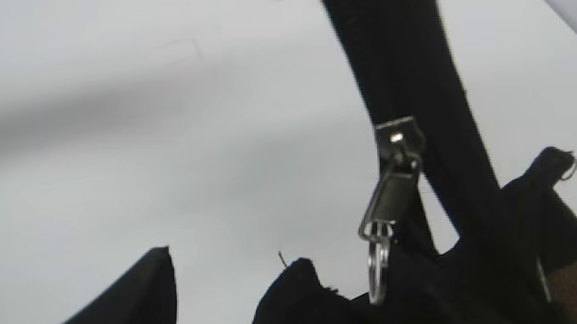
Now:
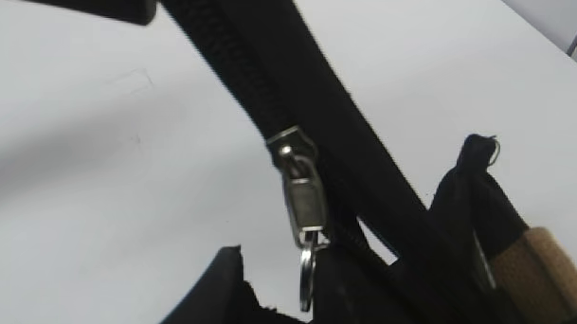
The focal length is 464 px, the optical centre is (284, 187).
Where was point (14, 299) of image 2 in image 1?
[44, 247]
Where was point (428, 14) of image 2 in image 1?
[486, 19]
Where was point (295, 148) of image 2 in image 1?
[404, 137]
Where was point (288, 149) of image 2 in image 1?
[400, 137]
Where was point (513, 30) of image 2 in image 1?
[572, 47]
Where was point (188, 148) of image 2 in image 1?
[228, 122]
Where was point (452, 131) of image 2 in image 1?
[496, 140]
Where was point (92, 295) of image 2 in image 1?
[120, 252]
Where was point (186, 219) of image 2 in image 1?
[219, 192]
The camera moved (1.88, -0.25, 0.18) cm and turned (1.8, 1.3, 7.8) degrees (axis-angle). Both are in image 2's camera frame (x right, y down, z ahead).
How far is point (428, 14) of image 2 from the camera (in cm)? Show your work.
In image 1: (486, 19)
Lens distortion: small
Without the rotation = (486, 19) rotated by (-1.8, -1.3, -7.8) degrees = (448, 12)
Parallax in x = 448 - 428 = 20 px
Pixels from centre = 448 - 284 = 164 px
Depth = (focal length * move right - pixels from centre * move ahead) / parallax = (464 * 1.88 - 164 * 0.18) / 20 = (872.32 - 29.52) / 20 = 842.8 / 20 = 42.1 cm
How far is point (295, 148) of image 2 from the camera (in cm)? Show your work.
In image 1: (404, 137)
Lens distortion: small
Without the rotation = (404, 137) rotated by (-1.8, -1.3, -7.8) degrees = (386, 137)
Parallax in x = 386 - 295 = 91 px
Pixels from centre = 386 - 284 = 102 px
Depth = (focal length * move right - pixels from centre * move ahead) / parallax = (464 * 1.88 - 102 * 0.18) / 91 = (872.32 - 18.36) / 91 = 853.96 / 91 = 9.4 cm
